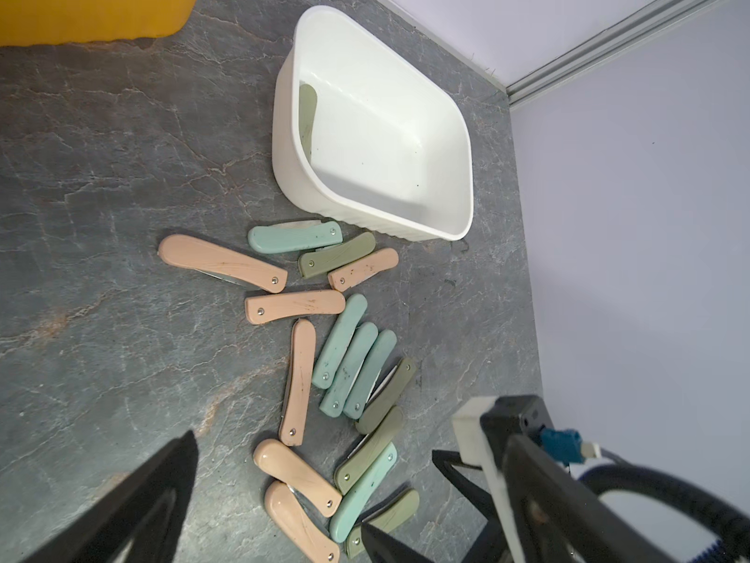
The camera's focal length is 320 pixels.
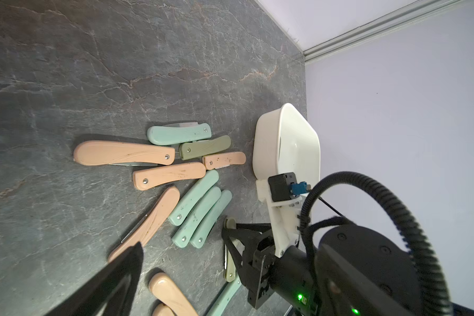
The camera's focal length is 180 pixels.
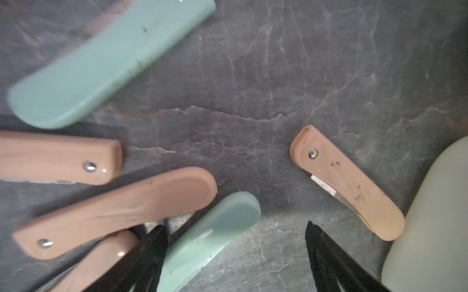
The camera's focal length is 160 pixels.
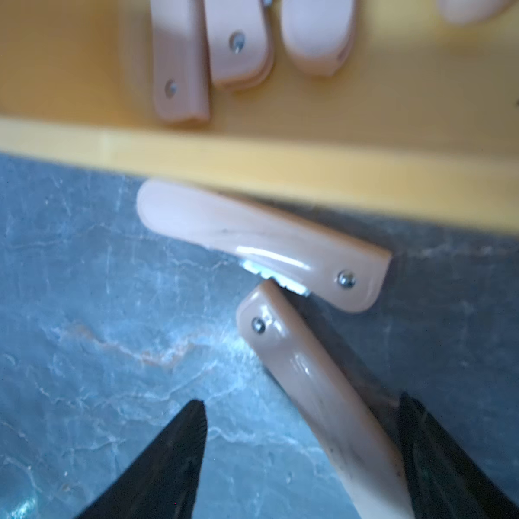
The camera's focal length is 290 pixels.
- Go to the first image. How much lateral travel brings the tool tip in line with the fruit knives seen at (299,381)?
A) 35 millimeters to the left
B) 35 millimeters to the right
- A) 35 millimeters to the left
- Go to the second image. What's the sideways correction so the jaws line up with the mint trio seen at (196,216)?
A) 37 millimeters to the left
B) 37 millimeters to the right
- A) 37 millimeters to the left
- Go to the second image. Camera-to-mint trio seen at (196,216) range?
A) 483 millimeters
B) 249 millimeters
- B) 249 millimeters
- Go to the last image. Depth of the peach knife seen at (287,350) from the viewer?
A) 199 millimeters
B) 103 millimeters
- B) 103 millimeters
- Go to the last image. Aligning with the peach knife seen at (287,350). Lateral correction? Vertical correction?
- 4 millimeters to the left, then 13 millimeters up.
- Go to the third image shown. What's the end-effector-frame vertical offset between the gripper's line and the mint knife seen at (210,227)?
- 6 millimeters up.
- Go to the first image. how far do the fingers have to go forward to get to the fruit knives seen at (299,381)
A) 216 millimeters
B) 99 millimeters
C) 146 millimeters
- C) 146 millimeters
